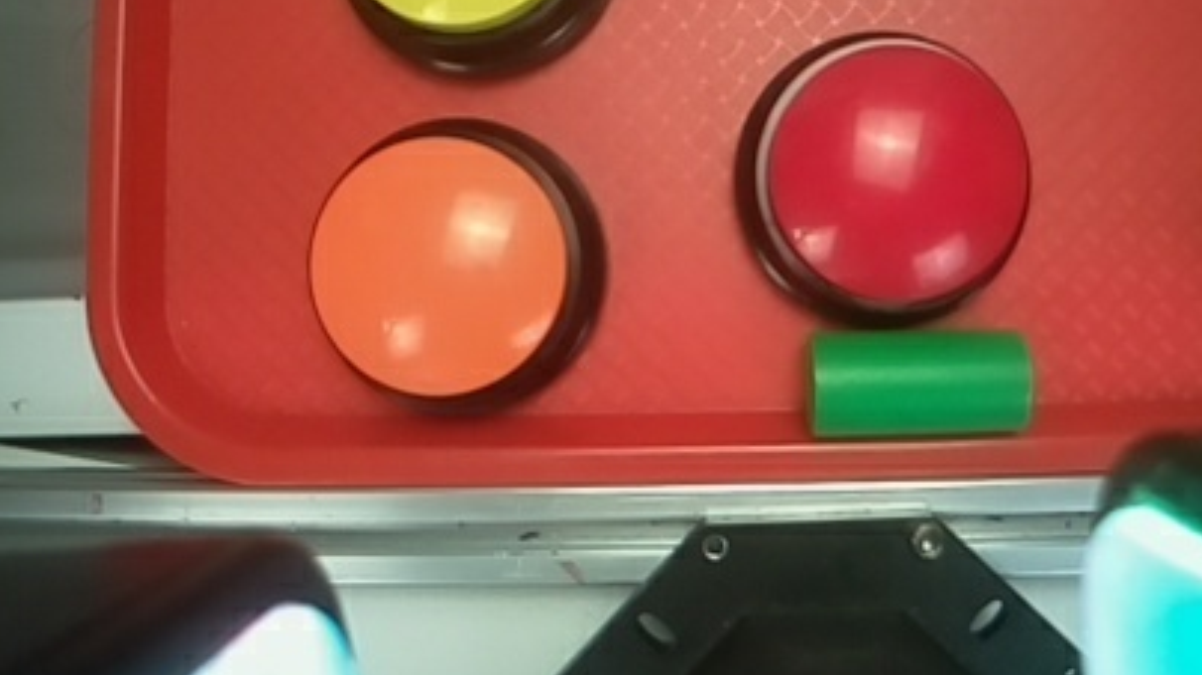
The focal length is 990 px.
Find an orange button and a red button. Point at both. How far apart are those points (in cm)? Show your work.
Orange button: at (441, 260), depth ~ 26.1 cm
Red button: at (891, 165), depth ~ 26.1 cm
Difference across the image ~ 12.2 cm
Depth difference = 26.1 - 26.1 = 0.0 cm
Total distance = sqrt(difference across the image**2 + depth difference**2) = sqrt(12.2**2 + 0.0**2) = 12.2 cm
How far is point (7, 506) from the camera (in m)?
0.29
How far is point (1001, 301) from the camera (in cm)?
29.6
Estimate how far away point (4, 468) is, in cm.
29.0
